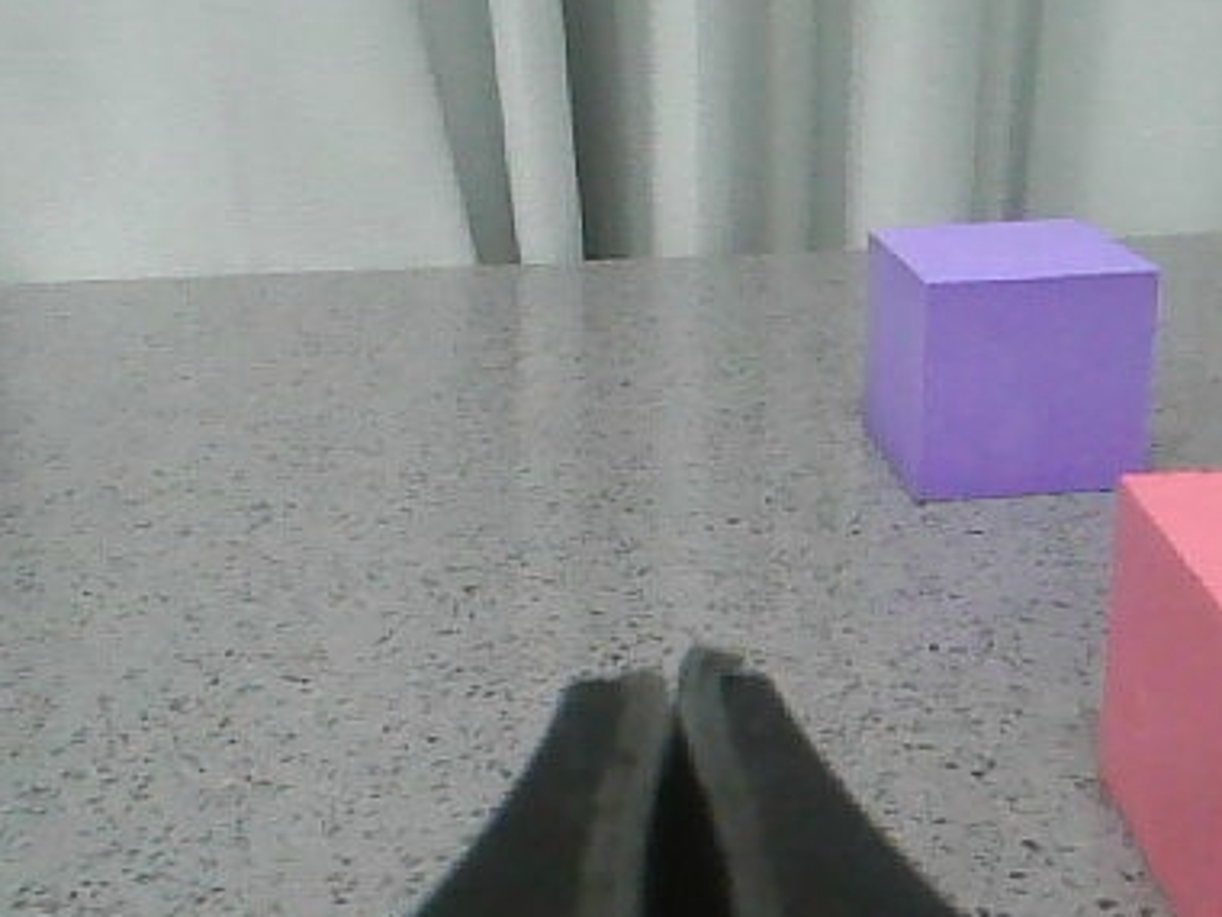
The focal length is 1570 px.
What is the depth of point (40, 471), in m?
0.448
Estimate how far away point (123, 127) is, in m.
0.629
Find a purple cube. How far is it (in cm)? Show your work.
Pixel: (1008, 326)
Edges: (869, 360), (1149, 360)
Size in the image = 1149 - 869 = 280 px
Real size ~ 7.7 cm
Depth = focal length * real size / size in the image = 1570 * 7.7 / 280 = 43.2 cm
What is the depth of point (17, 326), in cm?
58.3
